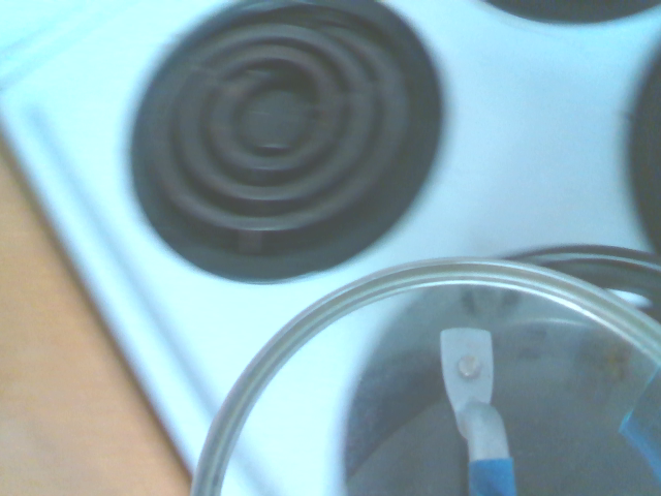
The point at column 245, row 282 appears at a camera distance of 32.8 centimeters.
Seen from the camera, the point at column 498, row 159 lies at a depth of 33.5 centimeters.
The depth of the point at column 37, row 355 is 33.0 centimeters.
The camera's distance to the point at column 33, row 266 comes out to 34.4 centimeters.
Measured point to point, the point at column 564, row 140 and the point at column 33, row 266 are 29.3 centimeters apart.
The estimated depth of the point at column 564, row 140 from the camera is 33.5 centimeters.
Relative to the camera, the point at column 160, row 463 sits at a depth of 30.8 centimeters.
